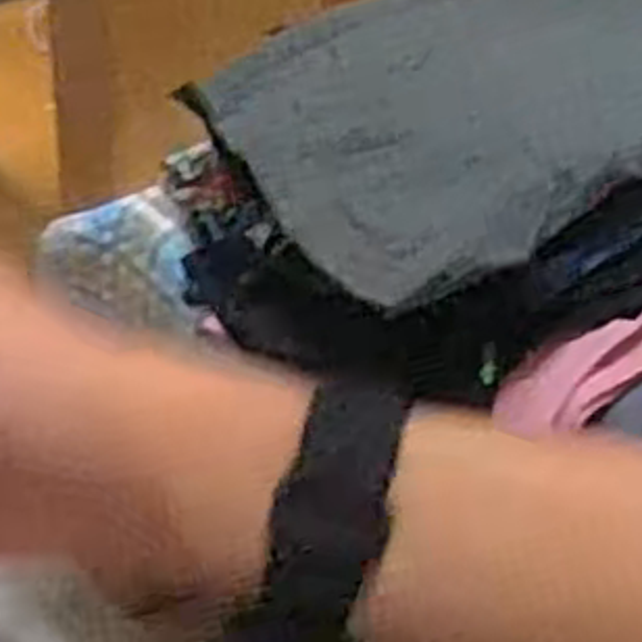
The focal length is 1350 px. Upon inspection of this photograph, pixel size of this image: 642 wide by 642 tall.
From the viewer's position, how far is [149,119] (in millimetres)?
911

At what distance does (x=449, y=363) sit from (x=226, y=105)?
0.204m

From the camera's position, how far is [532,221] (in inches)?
25.81

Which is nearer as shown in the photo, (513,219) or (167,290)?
(513,219)

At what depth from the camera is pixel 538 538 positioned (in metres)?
0.315

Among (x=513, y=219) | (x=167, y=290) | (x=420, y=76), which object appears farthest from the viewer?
(x=167, y=290)

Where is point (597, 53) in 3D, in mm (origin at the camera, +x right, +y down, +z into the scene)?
(154, -149, 736)

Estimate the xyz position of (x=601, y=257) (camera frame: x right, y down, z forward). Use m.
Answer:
(0.145, -0.033, 0.689)

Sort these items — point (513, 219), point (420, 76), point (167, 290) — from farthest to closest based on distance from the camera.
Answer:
point (167, 290), point (420, 76), point (513, 219)

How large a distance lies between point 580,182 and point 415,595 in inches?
15.31

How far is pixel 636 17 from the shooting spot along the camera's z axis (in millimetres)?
770

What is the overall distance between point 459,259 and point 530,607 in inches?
13.66

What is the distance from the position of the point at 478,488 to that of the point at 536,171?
0.365 metres

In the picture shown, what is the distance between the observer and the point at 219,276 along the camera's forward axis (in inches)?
31.28

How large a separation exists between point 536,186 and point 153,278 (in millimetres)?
296

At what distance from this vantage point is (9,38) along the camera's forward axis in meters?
1.330

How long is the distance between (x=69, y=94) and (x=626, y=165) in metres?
0.418

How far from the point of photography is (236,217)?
789 millimetres

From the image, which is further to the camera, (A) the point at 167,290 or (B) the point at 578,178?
(A) the point at 167,290

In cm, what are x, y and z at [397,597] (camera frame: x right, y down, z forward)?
(1.8, 6.2, 31.1)

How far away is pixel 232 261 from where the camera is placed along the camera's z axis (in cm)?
79.2

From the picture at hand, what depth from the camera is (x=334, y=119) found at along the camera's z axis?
28.98 inches
